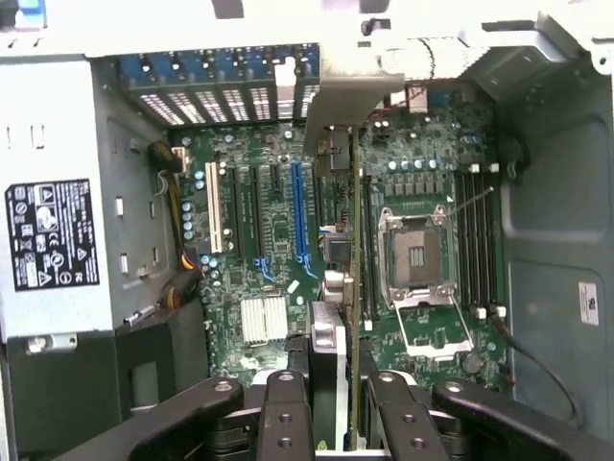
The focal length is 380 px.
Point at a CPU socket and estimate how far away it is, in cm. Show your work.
Location: (416, 274)
Edges: (414, 216), (418, 305)
Size in the image = √((418 - 414)² + (305 - 216)²) = 89 px
Actual size ≈ 8.8 cm
Depth = focal length · actual size / size in the image = 380 · 8.8 / 89 = 37.6 cm
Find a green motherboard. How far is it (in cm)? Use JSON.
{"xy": [425, 162], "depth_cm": 38.0}
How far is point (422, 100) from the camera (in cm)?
34.9
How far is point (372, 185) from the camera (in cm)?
37.8
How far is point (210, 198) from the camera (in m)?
0.357
